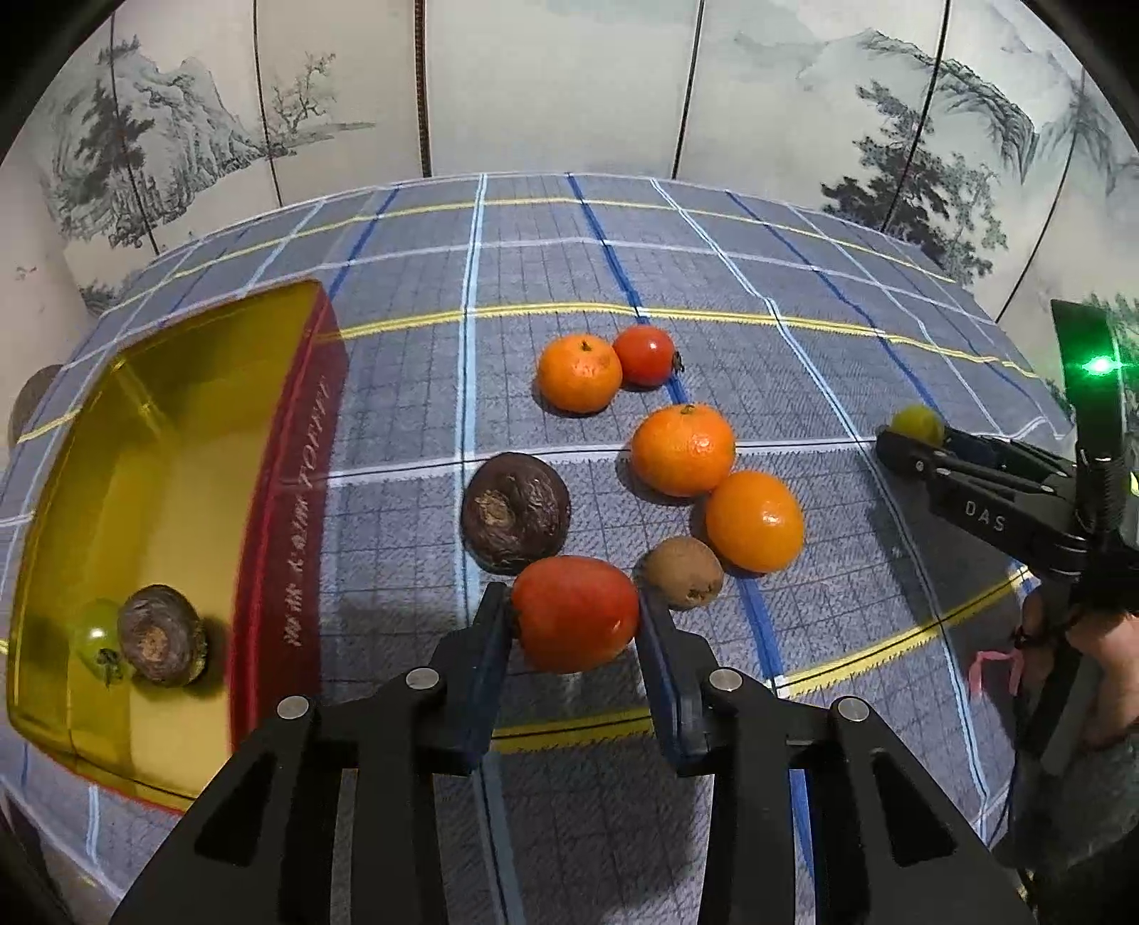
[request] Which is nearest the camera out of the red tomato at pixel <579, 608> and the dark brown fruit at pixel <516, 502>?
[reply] the red tomato
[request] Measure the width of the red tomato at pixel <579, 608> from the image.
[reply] 3.1 centimeters
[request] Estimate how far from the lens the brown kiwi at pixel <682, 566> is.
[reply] 13.8 centimeters
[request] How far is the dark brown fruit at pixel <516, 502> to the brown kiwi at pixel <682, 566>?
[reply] 5.8 centimeters
